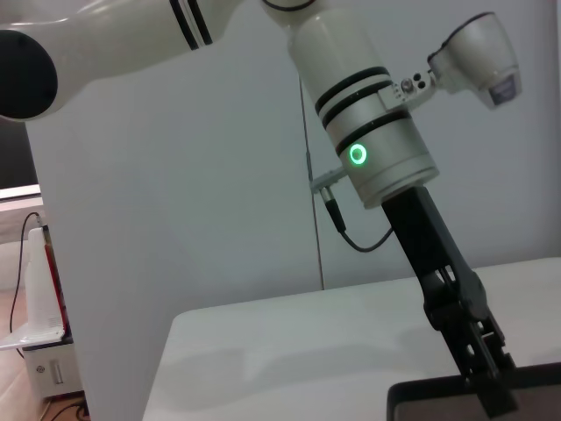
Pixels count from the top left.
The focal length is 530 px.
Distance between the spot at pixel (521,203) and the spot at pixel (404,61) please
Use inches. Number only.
11.1
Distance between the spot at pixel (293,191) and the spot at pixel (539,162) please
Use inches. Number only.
14.5
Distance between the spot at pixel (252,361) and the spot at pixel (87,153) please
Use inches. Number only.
14.6
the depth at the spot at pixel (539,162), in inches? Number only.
31.3
